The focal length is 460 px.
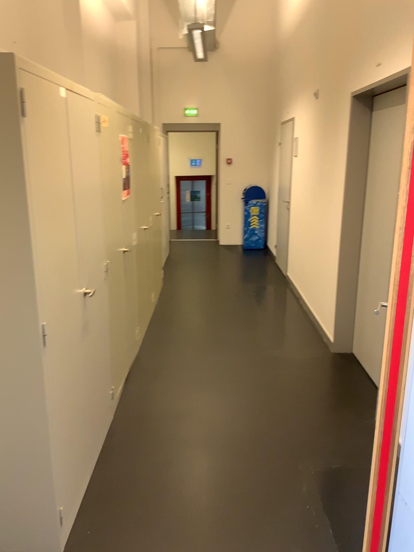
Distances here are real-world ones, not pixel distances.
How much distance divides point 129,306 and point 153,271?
1495mm

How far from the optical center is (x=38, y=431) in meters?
1.74

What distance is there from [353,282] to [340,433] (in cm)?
130

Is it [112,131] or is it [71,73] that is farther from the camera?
[71,73]

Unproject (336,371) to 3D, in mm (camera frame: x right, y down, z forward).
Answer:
(988, 766, 3488)

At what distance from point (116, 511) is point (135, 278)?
6.63ft

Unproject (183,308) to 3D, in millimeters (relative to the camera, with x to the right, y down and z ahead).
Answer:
(-243, 409, 4891)

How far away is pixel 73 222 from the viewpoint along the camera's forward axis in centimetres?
205

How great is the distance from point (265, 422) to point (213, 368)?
0.80m

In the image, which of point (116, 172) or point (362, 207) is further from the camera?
point (362, 207)

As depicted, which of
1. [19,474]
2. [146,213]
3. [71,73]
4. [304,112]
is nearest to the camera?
[19,474]

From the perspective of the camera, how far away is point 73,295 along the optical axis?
2.05 metres

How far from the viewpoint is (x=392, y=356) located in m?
0.99

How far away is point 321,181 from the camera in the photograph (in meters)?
4.11

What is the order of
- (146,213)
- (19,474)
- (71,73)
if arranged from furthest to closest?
(146,213) → (71,73) → (19,474)

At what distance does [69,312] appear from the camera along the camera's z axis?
1985 millimetres

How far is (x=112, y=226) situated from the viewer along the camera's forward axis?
2850mm

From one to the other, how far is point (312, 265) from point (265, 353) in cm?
114

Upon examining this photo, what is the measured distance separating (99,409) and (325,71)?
331 centimetres

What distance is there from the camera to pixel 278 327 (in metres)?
4.33

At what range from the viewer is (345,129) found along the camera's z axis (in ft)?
11.1

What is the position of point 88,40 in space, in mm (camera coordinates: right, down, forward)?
(-1120, -2178, 4375)

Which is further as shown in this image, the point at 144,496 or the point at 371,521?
the point at 144,496
